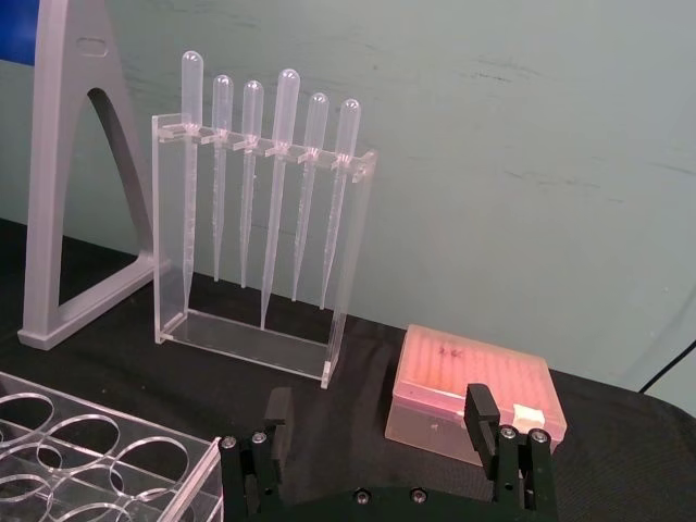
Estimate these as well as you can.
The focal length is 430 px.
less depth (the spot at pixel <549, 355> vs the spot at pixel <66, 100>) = spot at pixel <66, 100>
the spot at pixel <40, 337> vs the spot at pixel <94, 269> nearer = spot at pixel <40, 337>
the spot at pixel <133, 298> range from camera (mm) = 424
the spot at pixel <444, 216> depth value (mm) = 697
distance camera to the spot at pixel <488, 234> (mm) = 689
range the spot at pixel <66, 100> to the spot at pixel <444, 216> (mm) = 534
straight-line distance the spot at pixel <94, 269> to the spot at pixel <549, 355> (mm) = 719
